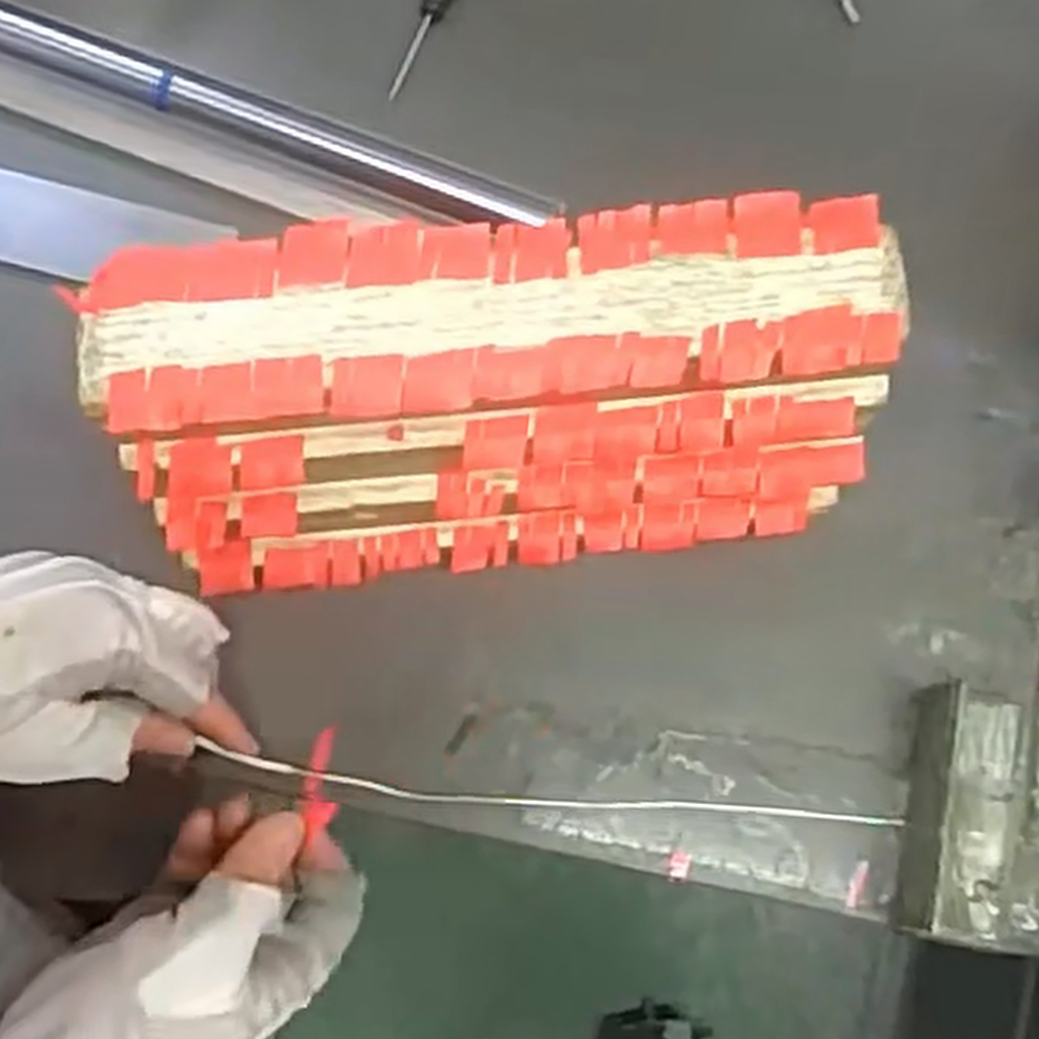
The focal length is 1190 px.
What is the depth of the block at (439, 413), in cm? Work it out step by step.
Endpoints: (82, 408), (904, 348)
True span ≈ 28.1 cm
Span in the image = √((904 − 82)² + (408 − 348)²) = 824 px
Depth = focal length × true span / span in the image = 1190 × 28.1 / 824 = 40.6 cm
